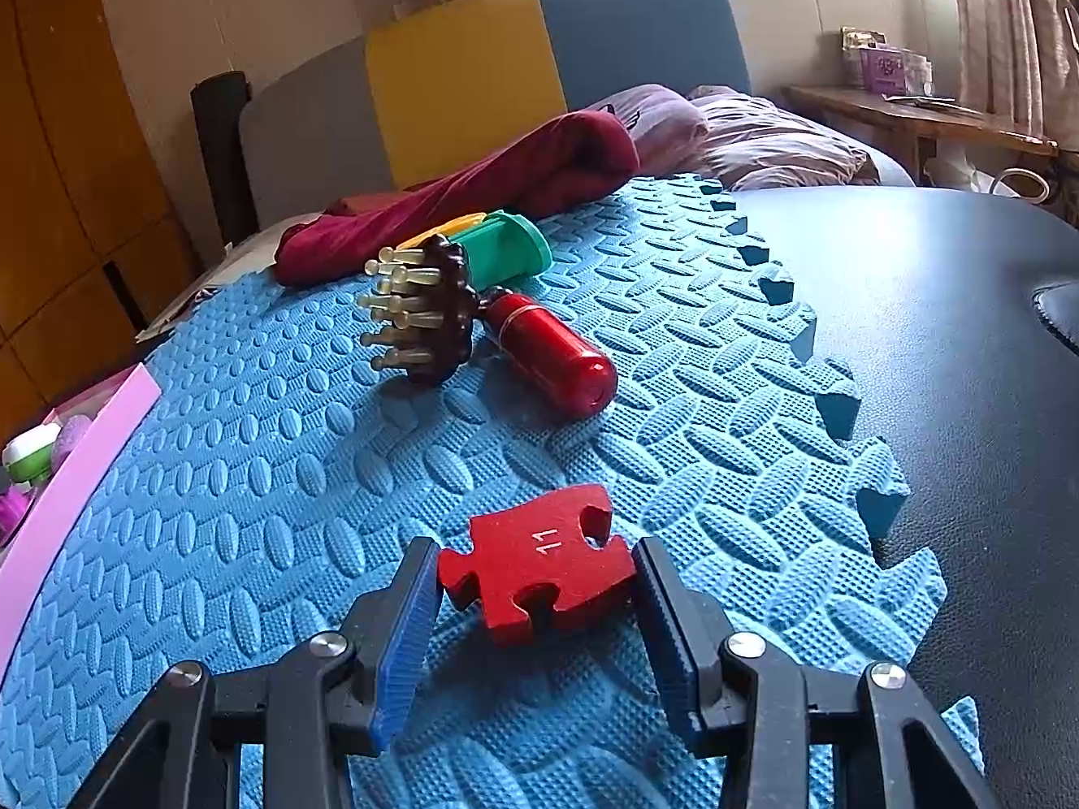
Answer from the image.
[request] The red cylinder at (570, 371) less wide than 4.2 centimetres? Write 1 for yes and 0 for no.
[reply] 1
[request] Let me check the distance from the dark red cloth at (575, 158) to the red cylinder at (570, 371). Round it. Use a full sentence.
[reply] The direct distance between the dark red cloth at (575, 158) and the red cylinder at (570, 371) works out to 24 centimetres.
[request] Pick the nearer of the red cylinder at (570, 371) and the dark red cloth at (575, 158). Use a full sentence.
[reply] Of the red cylinder at (570, 371) and the dark red cloth at (575, 158), the shallower in depth is the red cylinder.
